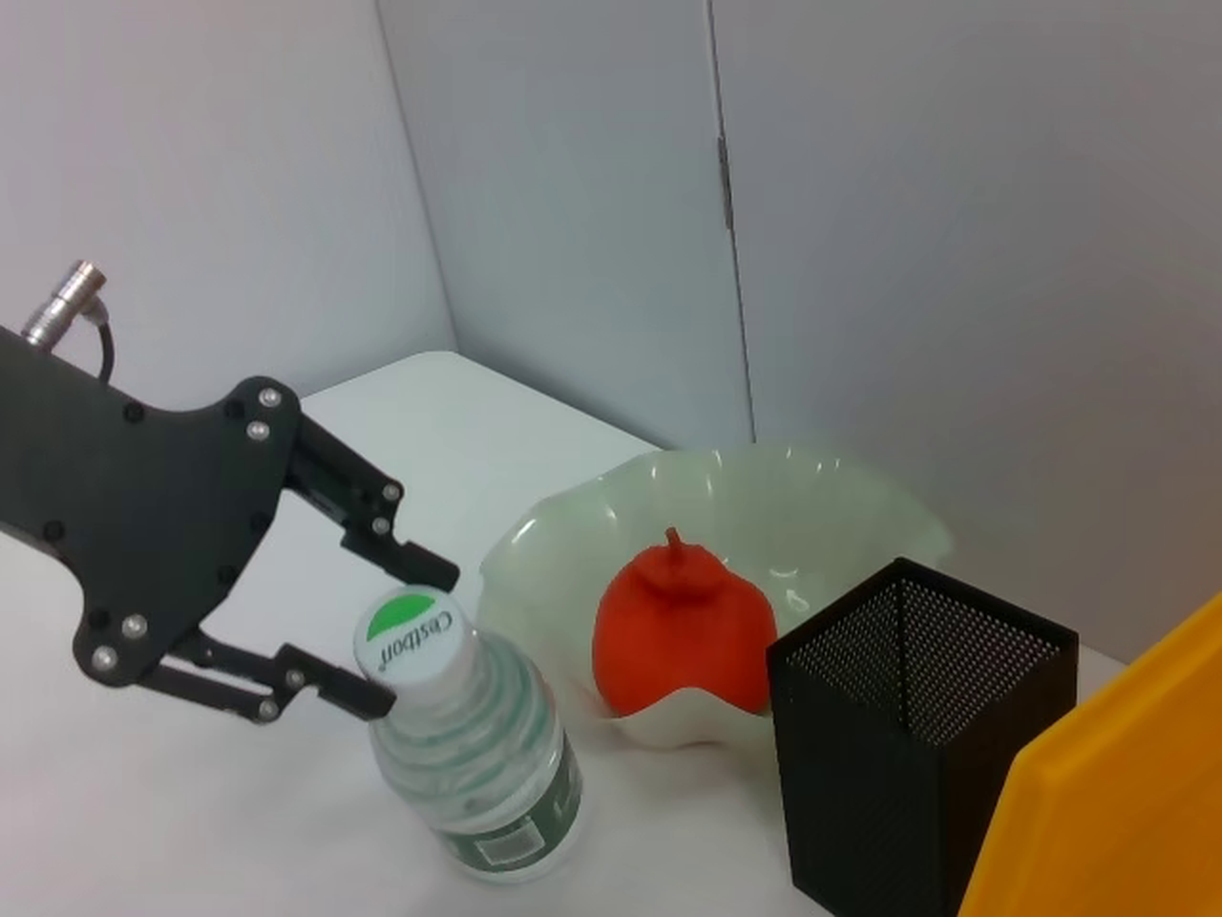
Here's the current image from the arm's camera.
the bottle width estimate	6.8 cm
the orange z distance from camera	50.5 cm
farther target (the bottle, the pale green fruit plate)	the pale green fruit plate
